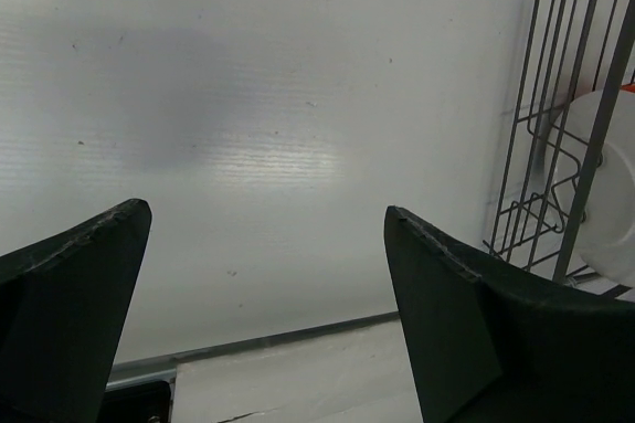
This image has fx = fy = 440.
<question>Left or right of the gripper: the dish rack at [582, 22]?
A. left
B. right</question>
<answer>B. right</answer>
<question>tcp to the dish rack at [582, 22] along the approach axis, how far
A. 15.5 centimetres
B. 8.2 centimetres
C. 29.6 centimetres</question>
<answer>C. 29.6 centimetres</answer>
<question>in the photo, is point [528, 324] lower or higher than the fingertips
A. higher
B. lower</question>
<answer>B. lower</answer>
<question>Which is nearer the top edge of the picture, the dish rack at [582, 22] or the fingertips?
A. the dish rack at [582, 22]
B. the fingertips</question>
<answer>A. the dish rack at [582, 22]</answer>
